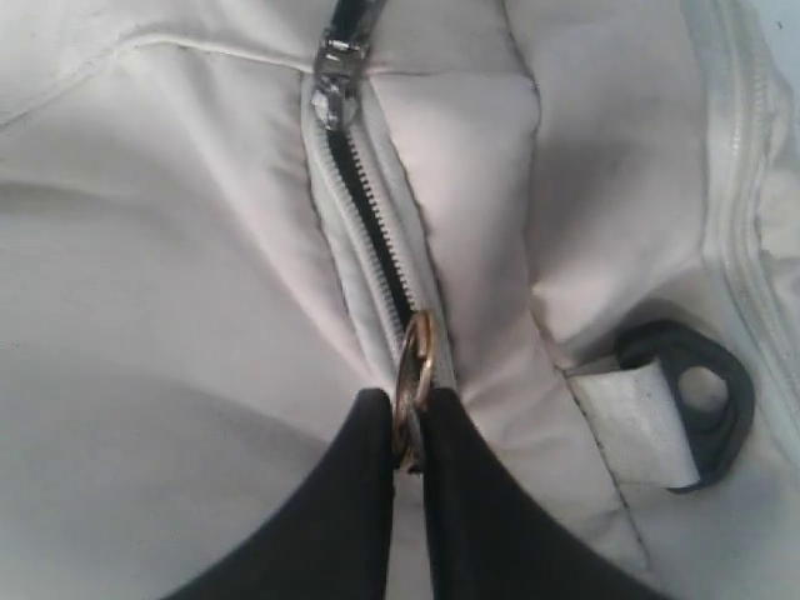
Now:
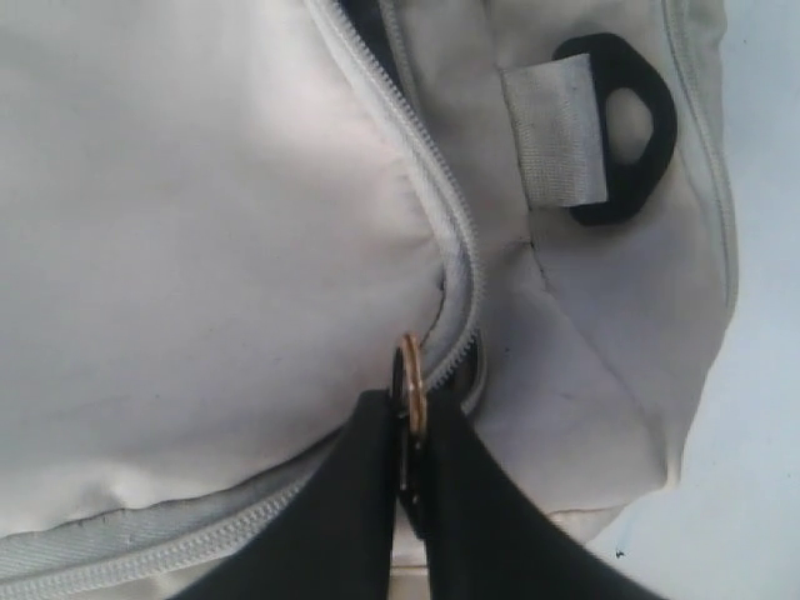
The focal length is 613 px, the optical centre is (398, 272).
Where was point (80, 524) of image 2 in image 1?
out of view
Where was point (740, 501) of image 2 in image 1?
out of view
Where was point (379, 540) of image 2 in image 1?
on the gripper
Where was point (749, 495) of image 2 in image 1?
out of view
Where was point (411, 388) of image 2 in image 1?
moved
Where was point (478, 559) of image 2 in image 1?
on the gripper
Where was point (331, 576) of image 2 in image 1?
on the gripper
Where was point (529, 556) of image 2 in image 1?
on the gripper
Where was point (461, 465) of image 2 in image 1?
on the gripper
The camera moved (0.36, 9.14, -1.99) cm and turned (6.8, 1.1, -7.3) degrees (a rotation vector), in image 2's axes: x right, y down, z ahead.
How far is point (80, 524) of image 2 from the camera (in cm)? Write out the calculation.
Match in image 1: out of view, so can't triangulate
Estimated depth ≈ 13.5 cm
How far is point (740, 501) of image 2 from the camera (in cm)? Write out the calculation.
Match in image 1: out of view, so can't triangulate
Estimated depth ≈ 27.2 cm
